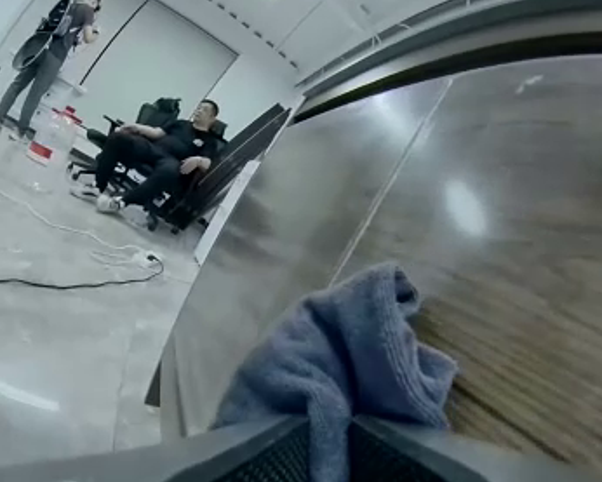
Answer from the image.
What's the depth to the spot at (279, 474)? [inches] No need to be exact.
Depth: 3 inches.
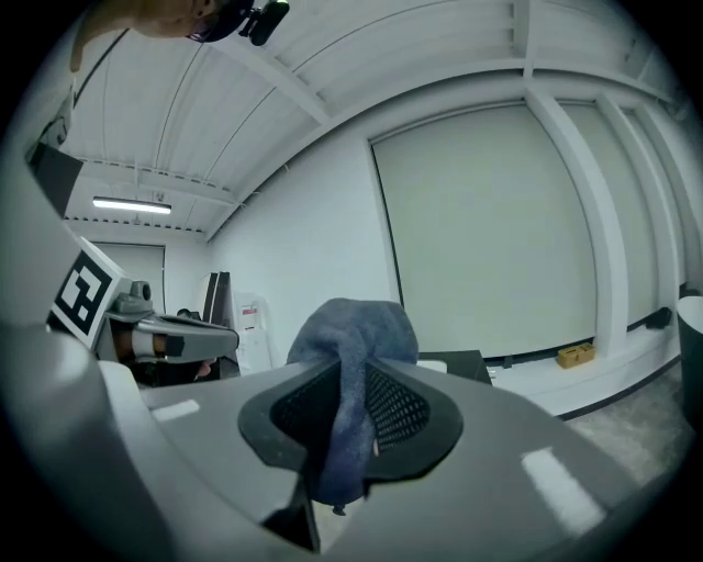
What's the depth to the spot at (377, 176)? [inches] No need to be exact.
Depth: 49 inches.
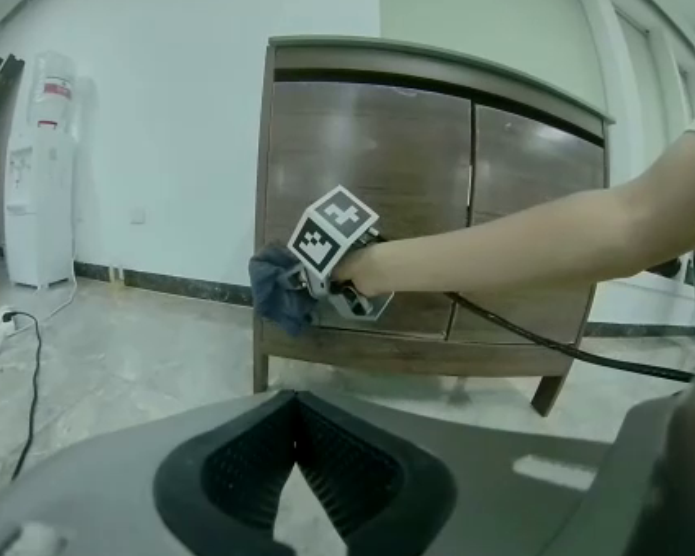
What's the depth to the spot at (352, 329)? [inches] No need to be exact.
Depth: 18 inches.
